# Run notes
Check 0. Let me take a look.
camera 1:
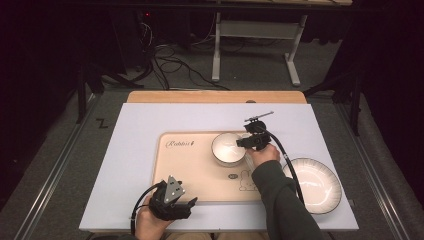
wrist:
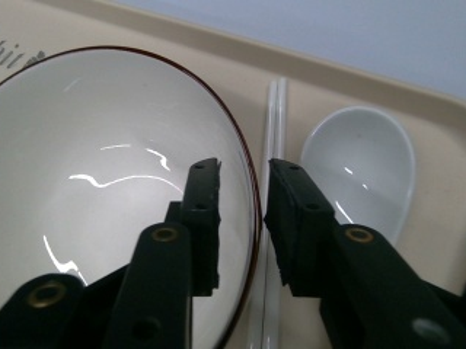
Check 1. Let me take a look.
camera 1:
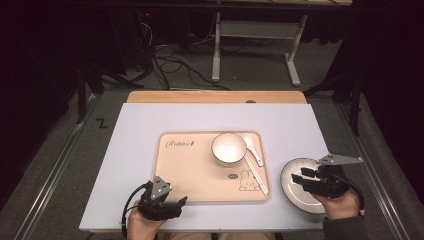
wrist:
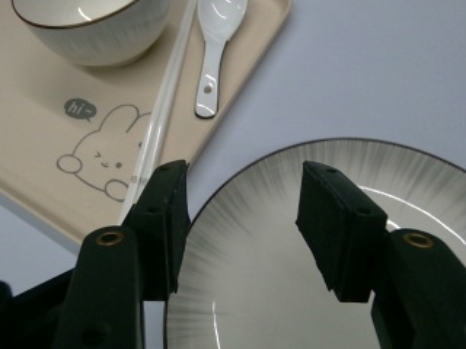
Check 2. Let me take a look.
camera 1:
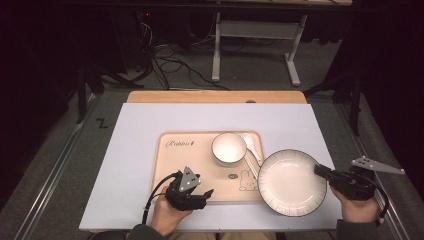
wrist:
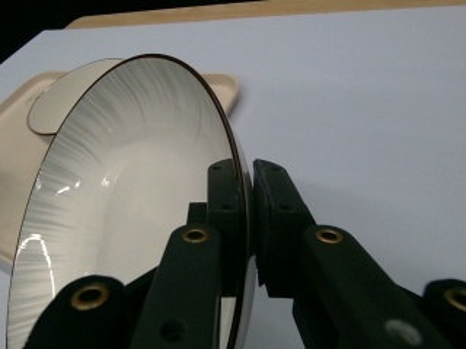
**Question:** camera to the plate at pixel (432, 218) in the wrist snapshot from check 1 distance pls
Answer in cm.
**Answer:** Close to 17.7 centimeters.

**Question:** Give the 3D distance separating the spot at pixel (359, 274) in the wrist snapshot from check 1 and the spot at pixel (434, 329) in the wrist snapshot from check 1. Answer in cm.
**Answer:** Close to 2.8 centimeters.

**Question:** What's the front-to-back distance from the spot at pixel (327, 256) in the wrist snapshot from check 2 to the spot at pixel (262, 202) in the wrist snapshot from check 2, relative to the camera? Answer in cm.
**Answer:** Estimated 2.3 centimeters.

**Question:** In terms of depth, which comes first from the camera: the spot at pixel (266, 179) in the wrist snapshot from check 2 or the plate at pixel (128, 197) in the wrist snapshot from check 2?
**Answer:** The spot at pixel (266, 179) in the wrist snapshot from check 2 is nearer.

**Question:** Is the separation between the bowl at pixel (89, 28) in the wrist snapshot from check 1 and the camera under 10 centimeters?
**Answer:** Nope

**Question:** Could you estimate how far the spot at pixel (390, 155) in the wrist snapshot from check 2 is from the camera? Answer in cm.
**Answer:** Close to 25.2 centimeters.

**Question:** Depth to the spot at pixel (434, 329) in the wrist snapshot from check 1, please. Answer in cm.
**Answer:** It's roughly 5.2 centimeters from the lens.

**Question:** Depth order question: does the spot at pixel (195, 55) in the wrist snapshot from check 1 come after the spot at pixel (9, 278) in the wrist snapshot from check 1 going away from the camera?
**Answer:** Yep

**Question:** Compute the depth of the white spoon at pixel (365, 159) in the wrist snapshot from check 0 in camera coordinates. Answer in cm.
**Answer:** It's 12.6 centimeters away.

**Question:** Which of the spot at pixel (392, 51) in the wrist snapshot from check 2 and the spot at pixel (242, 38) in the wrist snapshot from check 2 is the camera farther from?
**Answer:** The spot at pixel (242, 38) in the wrist snapshot from check 2 is further away.

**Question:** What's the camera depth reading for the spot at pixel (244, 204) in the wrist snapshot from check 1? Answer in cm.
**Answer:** It's 18.1 centimeters away.

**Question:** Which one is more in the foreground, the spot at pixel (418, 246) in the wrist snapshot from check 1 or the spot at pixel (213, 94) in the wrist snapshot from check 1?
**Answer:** That's the spot at pixel (418, 246) in the wrist snapshot from check 1.

